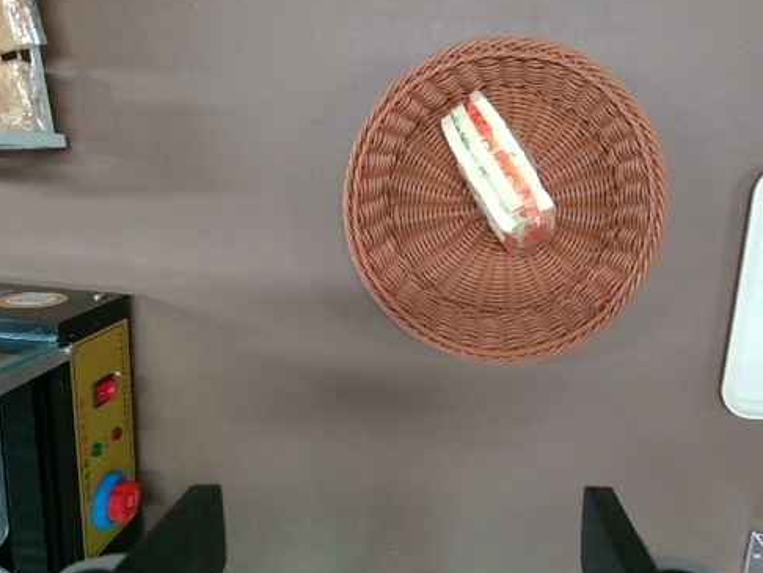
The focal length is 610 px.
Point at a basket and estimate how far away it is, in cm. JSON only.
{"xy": [434, 264], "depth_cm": 61.0}
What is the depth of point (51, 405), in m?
0.530
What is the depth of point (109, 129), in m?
0.601
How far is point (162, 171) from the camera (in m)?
0.609
